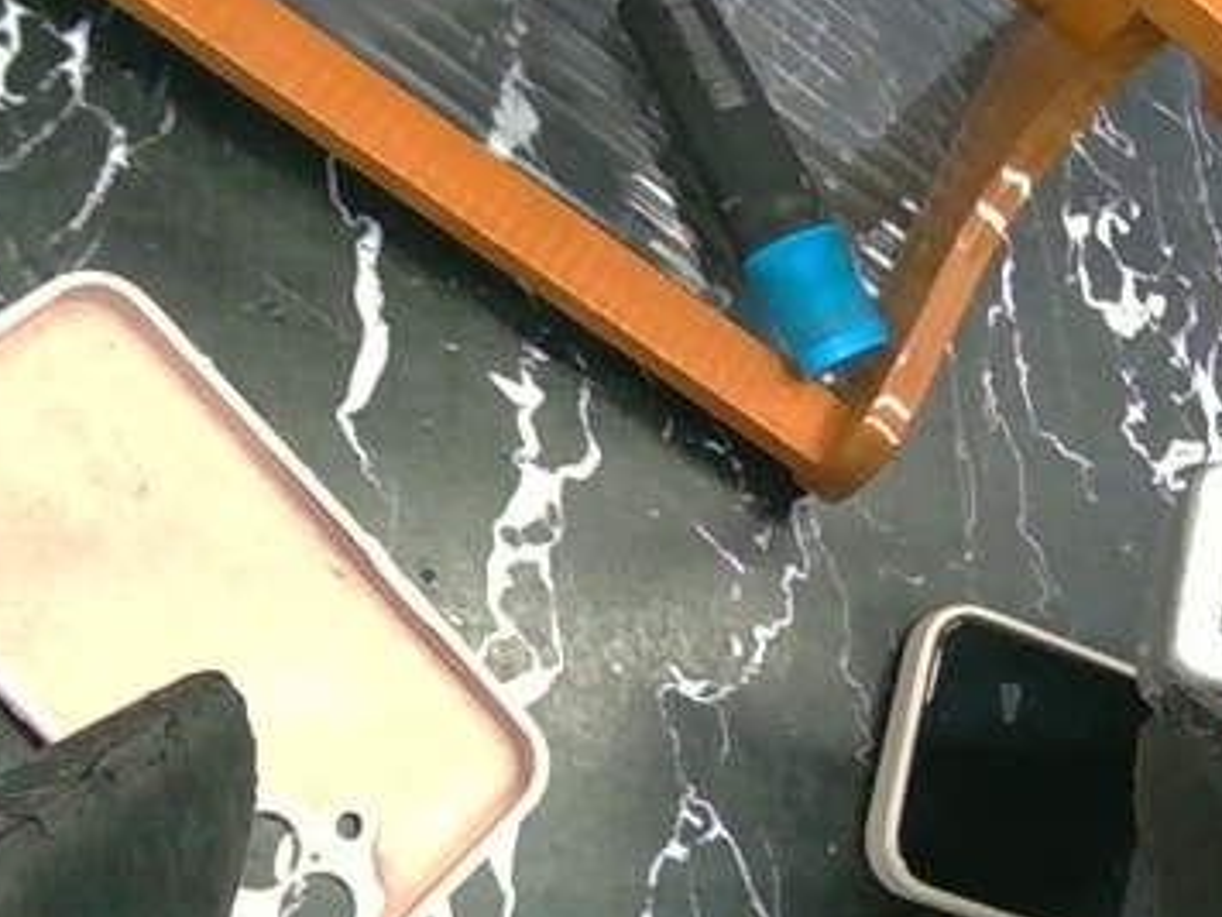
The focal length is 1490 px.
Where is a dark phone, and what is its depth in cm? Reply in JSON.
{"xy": [1017, 777], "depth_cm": 37.6}
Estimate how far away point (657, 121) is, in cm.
37.4
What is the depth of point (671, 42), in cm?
35.8
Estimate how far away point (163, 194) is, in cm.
33.2
